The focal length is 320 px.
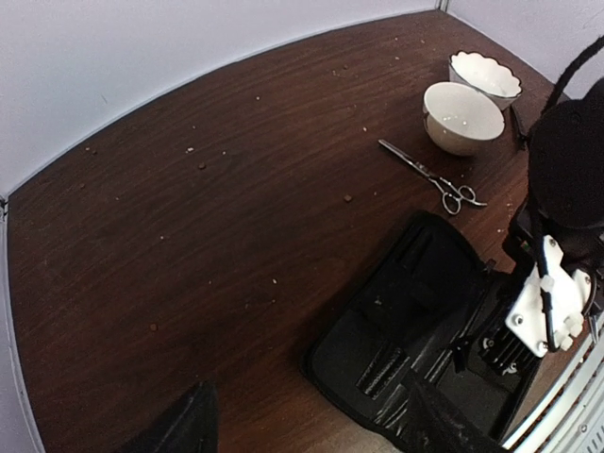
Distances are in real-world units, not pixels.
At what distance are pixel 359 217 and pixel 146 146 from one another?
33.8 centimetres

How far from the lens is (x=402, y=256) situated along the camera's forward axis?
1.026 feet

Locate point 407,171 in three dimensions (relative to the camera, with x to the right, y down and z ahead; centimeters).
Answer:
(12.6, -8.4, 39.6)

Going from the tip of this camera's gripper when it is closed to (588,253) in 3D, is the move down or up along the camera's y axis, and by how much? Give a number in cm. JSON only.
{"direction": "up", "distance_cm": 4.1}

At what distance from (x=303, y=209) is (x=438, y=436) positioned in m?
0.318

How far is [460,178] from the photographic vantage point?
1.277 feet

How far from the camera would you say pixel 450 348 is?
11.07 inches

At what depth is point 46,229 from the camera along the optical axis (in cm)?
37.3

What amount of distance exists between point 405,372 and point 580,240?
19.4 centimetres

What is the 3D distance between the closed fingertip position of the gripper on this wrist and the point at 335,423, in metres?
0.211

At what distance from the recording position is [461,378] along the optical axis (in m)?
0.264

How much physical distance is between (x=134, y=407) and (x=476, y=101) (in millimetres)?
582

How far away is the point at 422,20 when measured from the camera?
24.59 inches

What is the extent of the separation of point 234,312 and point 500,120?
414 millimetres

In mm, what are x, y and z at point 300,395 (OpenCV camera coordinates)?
(-9, 152, 277)

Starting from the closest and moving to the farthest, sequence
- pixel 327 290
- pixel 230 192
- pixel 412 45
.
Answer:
pixel 327 290 < pixel 230 192 < pixel 412 45

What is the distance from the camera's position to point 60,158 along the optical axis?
1.451ft

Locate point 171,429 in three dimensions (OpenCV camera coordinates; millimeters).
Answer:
(-34, 47, 62)

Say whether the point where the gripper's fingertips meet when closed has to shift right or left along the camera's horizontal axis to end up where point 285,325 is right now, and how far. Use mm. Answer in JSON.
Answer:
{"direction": "left", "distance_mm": 26}

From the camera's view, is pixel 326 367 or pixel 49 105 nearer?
pixel 326 367

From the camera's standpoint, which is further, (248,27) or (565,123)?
(248,27)

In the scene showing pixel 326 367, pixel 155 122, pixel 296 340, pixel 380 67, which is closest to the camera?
pixel 326 367

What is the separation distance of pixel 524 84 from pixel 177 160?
672 mm

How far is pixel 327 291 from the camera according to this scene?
32.6 cm

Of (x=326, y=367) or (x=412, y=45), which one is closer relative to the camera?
(x=326, y=367)

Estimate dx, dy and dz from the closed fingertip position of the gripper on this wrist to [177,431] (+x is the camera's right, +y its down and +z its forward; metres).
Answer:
(-0.034, -0.004, -0.029)

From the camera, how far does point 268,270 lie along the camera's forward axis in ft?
1.110
